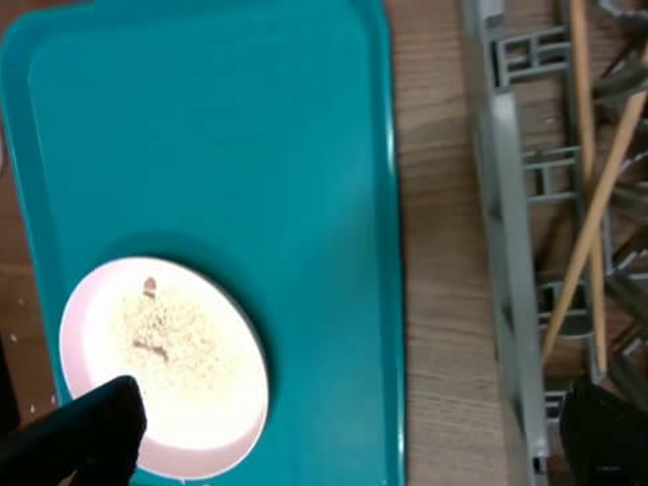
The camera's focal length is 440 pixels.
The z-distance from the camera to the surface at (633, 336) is 24.7 centimetres.
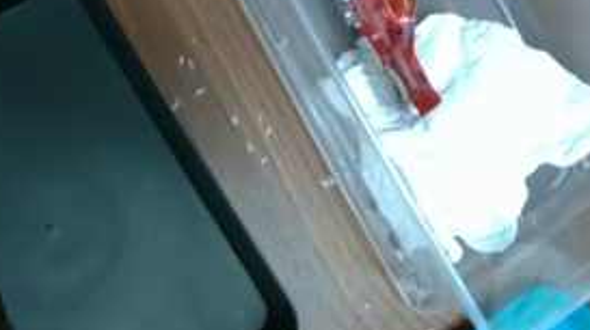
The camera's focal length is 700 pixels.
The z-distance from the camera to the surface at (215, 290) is 45.6 centimetres.
